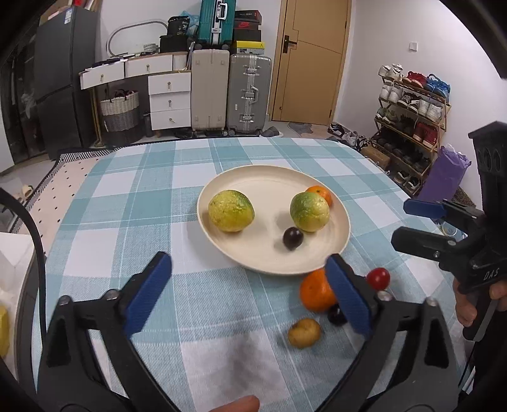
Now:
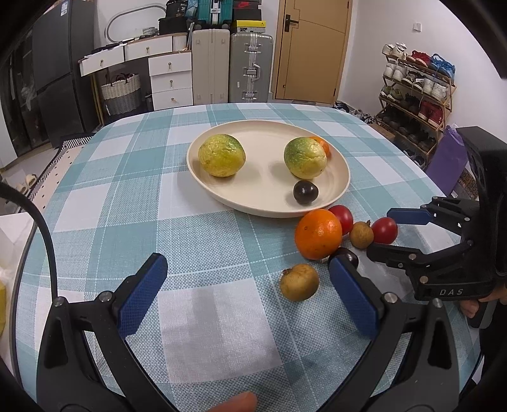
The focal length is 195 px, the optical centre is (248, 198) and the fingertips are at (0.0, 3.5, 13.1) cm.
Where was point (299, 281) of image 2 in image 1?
[305, 334]
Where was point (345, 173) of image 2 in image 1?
[346, 223]
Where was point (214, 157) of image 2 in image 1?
[225, 217]
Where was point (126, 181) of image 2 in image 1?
[135, 228]
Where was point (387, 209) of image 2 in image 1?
[383, 254]
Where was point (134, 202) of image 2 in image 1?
[146, 253]
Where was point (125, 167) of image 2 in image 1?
[132, 211]
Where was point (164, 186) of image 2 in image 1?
[175, 238]
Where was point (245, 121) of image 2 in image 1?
[250, 166]
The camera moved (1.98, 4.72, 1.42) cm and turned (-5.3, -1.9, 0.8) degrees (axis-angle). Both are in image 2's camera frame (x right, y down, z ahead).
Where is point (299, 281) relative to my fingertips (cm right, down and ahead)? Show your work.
Match in image 1: (305, 334)
Lens distortion: too large to triangulate
Depth by eye ≈ 13.8 cm
Right of the camera ≈ 4.0 cm
Down from the camera ≈ 6.4 cm
Offset = (right, down, depth) - fingertips = (4.0, 6.4, 13.8) - (0.0, 3.5, 13.1) = (4.0, 2.9, 0.7) cm
If I closed now, would that point be between the fingertips? no
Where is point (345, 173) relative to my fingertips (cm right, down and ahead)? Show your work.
Match in image 1: (346, 223)
Lens distortion: too large to triangulate
Depth by eye ≈ 24.6 cm
Right of the camera ≈ 13.6 cm
Down from the camera ≈ -3.5 cm
Offset = (right, down, depth) - fingertips = (13.6, -3.5, 24.6) - (0.0, 3.5, 13.1) = (13.6, -7.0, 11.5) cm
If I closed now, would that point be between the fingertips? no
